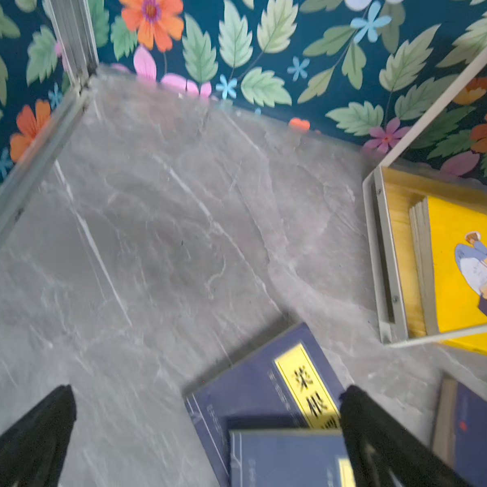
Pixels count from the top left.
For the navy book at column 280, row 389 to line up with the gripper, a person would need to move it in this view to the left.
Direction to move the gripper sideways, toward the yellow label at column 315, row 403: right.
